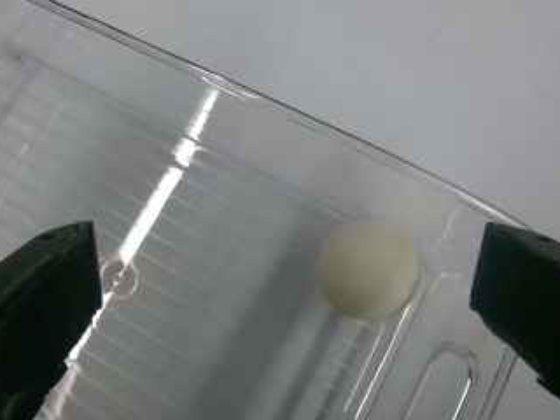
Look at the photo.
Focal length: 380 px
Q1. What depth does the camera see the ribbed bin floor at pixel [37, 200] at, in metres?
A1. 0.188 m

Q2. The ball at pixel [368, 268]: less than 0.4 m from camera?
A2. Yes

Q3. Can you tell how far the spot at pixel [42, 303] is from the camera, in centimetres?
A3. 6.1 cm

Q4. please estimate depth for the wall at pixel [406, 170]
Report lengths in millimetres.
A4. 192 mm

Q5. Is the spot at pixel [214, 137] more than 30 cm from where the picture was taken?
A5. No

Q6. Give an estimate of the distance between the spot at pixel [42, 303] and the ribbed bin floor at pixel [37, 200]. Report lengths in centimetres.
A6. 15.4 cm

